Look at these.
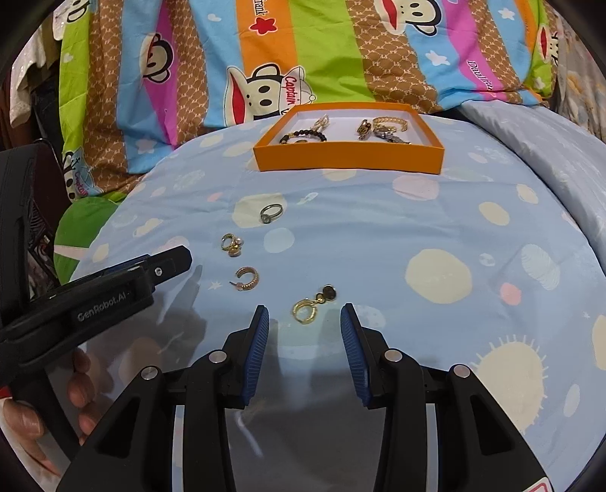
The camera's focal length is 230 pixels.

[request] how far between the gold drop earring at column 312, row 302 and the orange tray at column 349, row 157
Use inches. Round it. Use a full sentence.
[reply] The real-world distance between the gold drop earring at column 312, row 302 and the orange tray at column 349, row 157 is approximately 6 inches.
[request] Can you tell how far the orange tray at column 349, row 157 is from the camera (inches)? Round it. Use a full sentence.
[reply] The distance from the camera to the orange tray at column 349, row 157 is 9 inches.
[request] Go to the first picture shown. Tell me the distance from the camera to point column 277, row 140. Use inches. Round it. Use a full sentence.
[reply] In camera coordinates, point column 277, row 140 has a depth of 12 inches.
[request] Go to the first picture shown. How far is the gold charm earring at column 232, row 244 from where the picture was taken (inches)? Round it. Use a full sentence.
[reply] Measured from the camera, the gold charm earring at column 232, row 244 is 7 inches away.
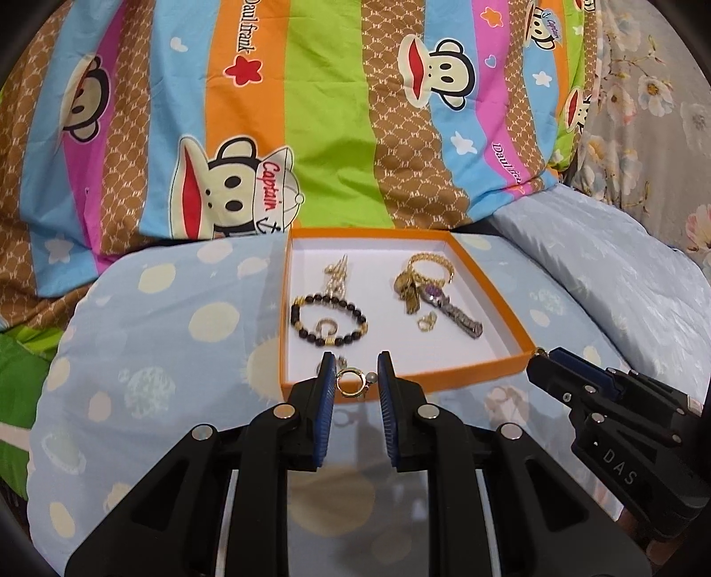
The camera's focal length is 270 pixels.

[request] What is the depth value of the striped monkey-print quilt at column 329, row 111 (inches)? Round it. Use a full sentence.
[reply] The striped monkey-print quilt at column 329, row 111 appears at a camera distance of 15 inches.
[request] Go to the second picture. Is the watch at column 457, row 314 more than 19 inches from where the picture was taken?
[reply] No.
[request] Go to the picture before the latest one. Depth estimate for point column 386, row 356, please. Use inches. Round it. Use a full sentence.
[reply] The estimated depth of point column 386, row 356 from the camera is 3 inches.
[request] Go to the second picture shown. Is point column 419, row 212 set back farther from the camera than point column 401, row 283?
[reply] Yes.
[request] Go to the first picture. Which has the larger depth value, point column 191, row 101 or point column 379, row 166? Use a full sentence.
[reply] Seen from the camera, of point column 191, row 101 and point column 379, row 166 the further one is point column 191, row 101.
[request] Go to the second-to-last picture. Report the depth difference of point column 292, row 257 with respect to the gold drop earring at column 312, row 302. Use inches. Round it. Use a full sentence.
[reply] The range offset of point column 292, row 257 beyond the gold drop earring at column 312, row 302 is 1 inch.
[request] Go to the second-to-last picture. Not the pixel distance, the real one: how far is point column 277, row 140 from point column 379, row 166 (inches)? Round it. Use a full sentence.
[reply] The 3D distance between point column 277, row 140 and point column 379, row 166 comes to 6 inches.
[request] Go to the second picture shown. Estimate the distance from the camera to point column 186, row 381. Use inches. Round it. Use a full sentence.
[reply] The distance between the lens and point column 186, row 381 is 7 inches.
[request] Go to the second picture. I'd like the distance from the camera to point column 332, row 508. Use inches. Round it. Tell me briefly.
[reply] Point column 332, row 508 sits 5 inches from the camera.
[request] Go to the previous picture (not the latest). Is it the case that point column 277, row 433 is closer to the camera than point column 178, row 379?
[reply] No.
